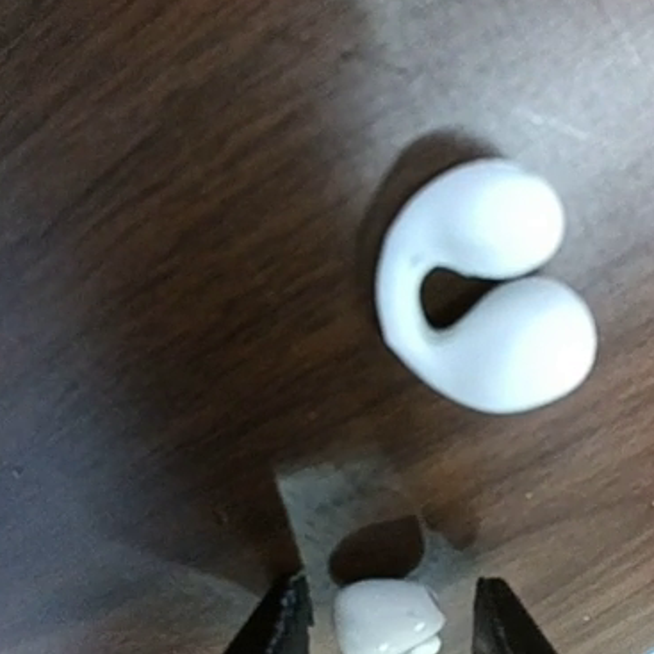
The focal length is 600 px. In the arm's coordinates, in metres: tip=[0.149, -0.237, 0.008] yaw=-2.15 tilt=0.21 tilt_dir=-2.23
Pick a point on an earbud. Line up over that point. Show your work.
Earbud: at (485, 221)
Where the gripper would land: (391, 605)
Gap right in the image ≈ 0.007 m
Gap up in the image ≈ 0.069 m
Image right, in the arm's axes = (cos(yaw), sin(yaw)) = (cos(-2.15), sin(-2.15)) = (-0.547, -0.837)
Image up, in the arm's axes = (-sin(yaw), cos(yaw)) = (0.837, -0.547)
Move = gap right × image right + gap up × image up = 0.007 × (-0.547, -0.837) + 0.069 × (0.837, -0.547) = (0.054, -0.044) m
Goal = tip + move = (0.149, -0.237) + (0.054, -0.044) = (0.203, -0.281) m
Length of the move = √(0.054² + (-0.044)²) = 0.070 m
Already lined up (within 0.02 m)? 0.070 ≥ 0.02, so no
